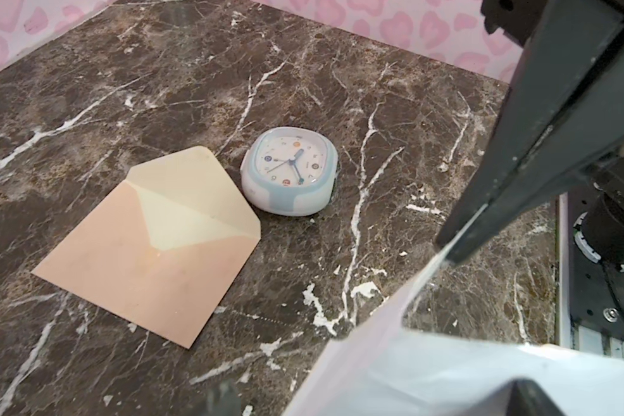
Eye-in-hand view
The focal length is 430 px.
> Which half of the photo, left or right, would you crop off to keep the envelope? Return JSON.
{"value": "right"}
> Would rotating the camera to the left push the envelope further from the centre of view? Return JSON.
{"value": "no"}
